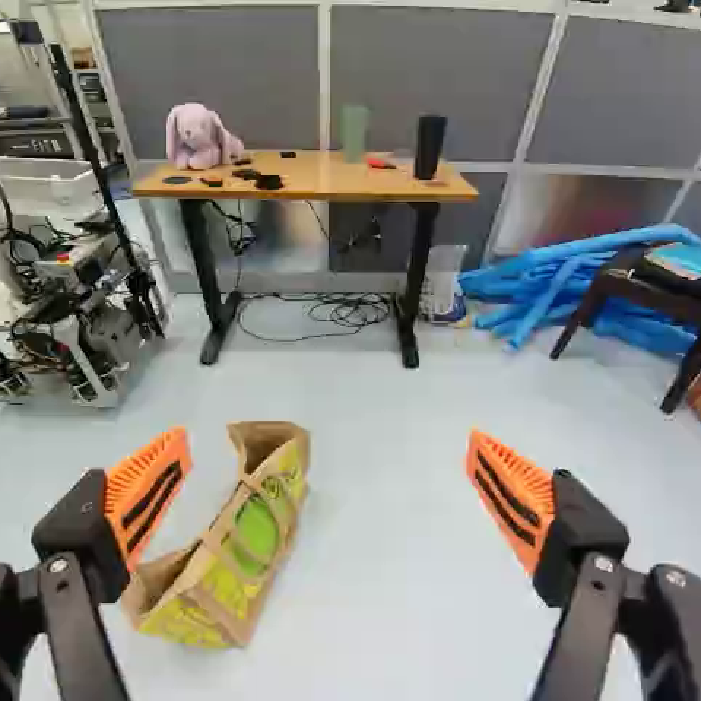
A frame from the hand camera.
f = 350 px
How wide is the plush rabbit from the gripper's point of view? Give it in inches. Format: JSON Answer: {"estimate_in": 8.2}
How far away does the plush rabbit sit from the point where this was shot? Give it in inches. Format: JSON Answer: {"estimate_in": 41.5}
